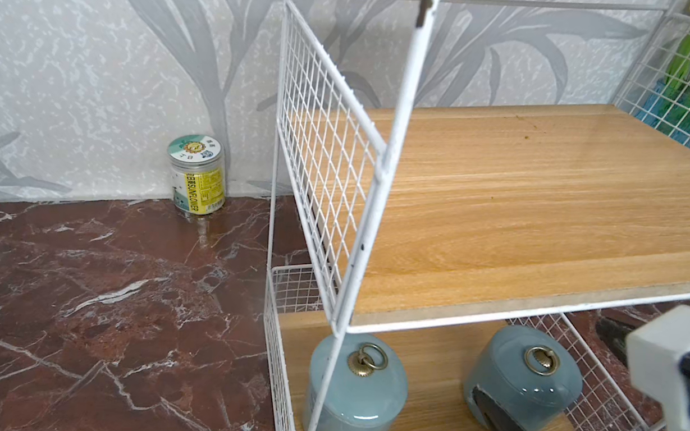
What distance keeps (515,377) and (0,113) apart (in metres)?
0.683

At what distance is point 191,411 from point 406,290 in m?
0.285

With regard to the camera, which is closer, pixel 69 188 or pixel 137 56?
pixel 137 56

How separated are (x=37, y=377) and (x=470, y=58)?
69.9 centimetres

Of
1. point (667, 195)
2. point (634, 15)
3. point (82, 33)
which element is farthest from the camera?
point (634, 15)

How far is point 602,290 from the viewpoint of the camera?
19.7 centimetres

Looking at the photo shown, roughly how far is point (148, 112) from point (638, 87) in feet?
2.656

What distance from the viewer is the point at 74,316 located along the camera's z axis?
0.386 metres

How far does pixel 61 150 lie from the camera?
1.688 ft

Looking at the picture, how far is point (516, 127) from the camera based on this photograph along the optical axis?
32.2cm

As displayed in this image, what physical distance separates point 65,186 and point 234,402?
1.448ft

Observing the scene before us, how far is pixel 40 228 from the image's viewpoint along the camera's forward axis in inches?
18.64

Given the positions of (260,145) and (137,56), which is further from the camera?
(260,145)

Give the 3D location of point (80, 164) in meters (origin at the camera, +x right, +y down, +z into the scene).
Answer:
(-0.411, -0.076, 0.534)

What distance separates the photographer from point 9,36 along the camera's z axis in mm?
424

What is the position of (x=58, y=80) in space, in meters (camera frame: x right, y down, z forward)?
(-0.385, -0.171, 0.468)

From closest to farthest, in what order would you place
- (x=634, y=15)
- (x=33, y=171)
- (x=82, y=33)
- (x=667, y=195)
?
(x=667, y=195)
(x=82, y=33)
(x=33, y=171)
(x=634, y=15)

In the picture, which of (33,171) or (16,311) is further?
(33,171)

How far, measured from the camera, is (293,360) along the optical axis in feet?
1.293

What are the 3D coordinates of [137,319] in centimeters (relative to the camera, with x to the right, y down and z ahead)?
(-24.4, 11.4, 40.2)

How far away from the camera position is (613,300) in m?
0.201

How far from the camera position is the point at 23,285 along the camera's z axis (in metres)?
0.401

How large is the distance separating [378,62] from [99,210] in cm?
47.0
